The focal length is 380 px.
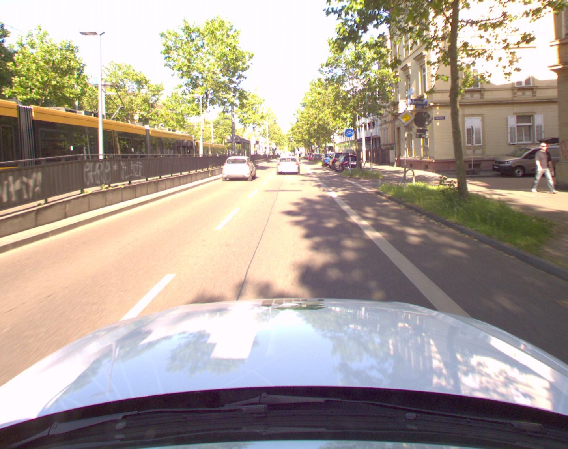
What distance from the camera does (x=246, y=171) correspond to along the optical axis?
69.0 ft

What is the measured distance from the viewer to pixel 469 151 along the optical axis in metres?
25.2

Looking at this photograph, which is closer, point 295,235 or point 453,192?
point 295,235

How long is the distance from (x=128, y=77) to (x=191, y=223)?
189ft

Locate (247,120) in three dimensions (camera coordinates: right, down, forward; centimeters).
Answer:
(-542, -1539, 5555)

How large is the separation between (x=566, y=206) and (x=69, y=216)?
40.2 feet

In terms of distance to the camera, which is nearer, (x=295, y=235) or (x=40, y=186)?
(x=295, y=235)

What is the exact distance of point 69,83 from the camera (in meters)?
24.5

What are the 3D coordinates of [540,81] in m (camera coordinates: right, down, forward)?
(17.09, -9.31, 23.99)

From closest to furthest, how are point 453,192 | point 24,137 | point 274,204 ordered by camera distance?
point 453,192 → point 274,204 → point 24,137

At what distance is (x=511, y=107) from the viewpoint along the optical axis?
80.2 ft

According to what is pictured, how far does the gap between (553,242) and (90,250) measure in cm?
760

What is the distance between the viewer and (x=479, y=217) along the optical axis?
7.99 meters

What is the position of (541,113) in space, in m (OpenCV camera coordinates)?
(17.07, -7.21, 24.31)

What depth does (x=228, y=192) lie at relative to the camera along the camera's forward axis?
1506 cm

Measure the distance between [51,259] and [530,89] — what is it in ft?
93.7

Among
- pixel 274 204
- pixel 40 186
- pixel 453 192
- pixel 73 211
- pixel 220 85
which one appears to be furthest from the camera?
pixel 220 85

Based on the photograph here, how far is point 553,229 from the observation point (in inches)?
296

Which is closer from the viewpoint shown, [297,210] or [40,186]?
[40,186]

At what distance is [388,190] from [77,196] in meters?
9.81

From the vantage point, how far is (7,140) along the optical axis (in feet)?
39.0

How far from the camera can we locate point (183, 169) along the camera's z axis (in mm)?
18293

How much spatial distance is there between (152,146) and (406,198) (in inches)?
713
